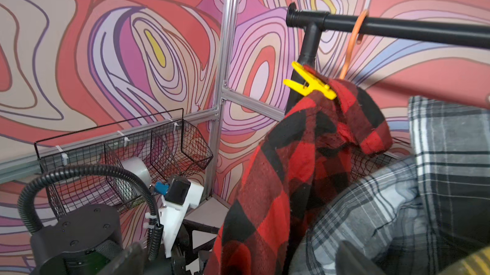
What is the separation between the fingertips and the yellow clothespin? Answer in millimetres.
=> 168
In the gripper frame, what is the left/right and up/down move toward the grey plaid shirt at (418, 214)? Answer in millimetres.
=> 165 to the right, 60 down
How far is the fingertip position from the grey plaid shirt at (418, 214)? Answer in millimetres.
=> 193
